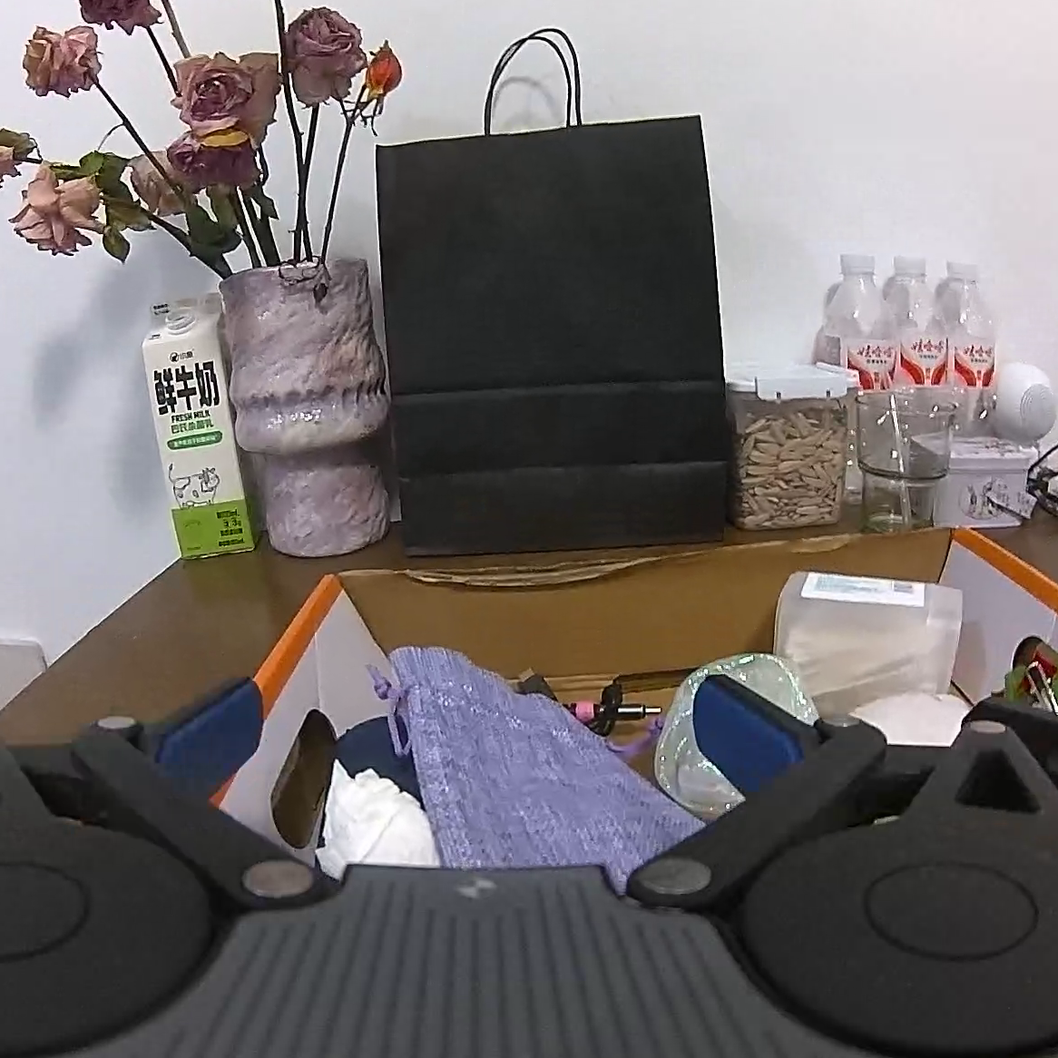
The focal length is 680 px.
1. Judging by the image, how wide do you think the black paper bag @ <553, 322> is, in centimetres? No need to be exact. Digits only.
25
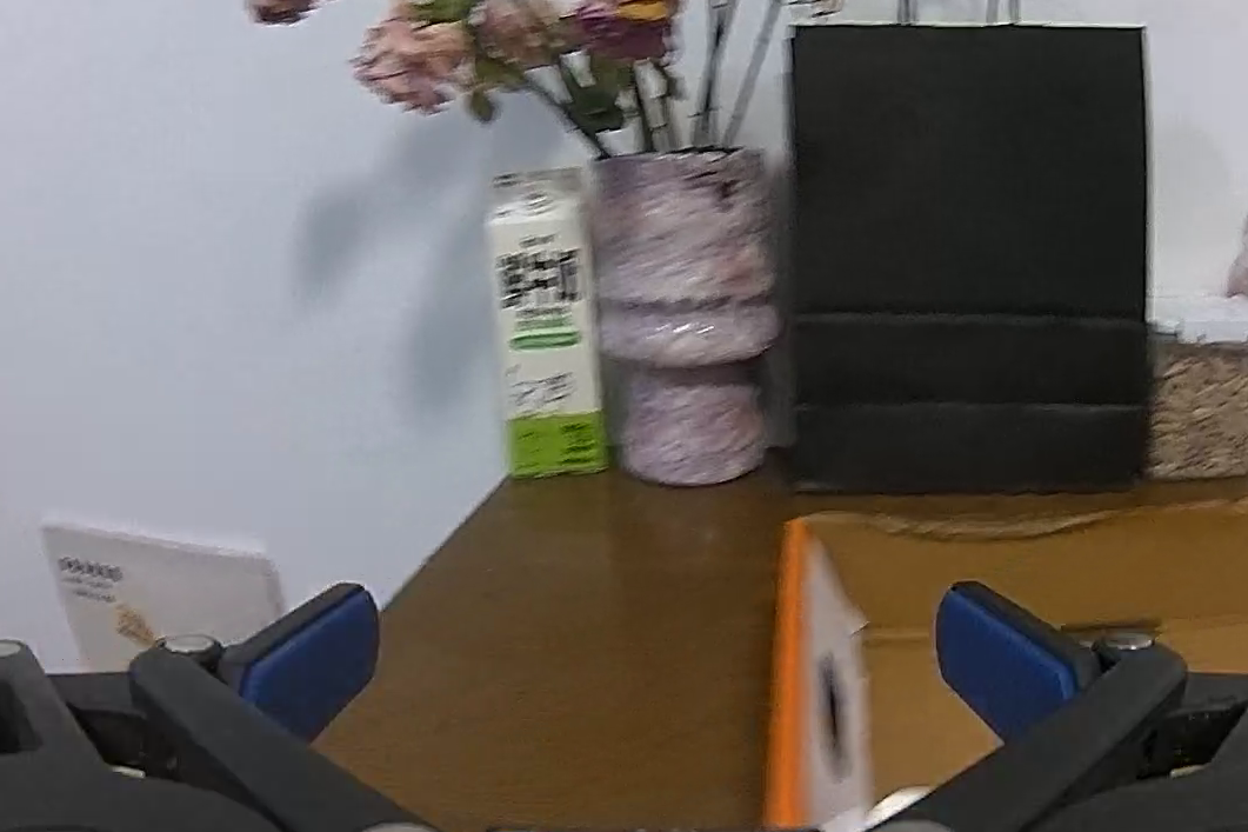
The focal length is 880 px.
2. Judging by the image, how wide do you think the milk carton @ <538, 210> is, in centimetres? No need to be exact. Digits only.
7
